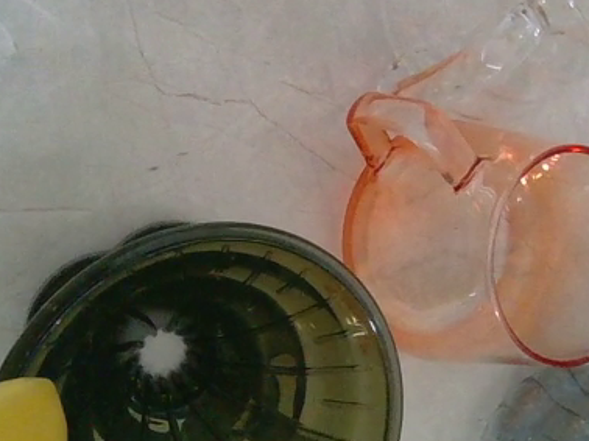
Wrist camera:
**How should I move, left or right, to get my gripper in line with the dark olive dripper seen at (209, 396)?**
Left.

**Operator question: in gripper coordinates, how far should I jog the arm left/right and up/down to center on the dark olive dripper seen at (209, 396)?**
55 millimeters to the left, 91 millimeters down.

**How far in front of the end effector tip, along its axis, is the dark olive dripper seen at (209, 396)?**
Roughly 92 millimeters.

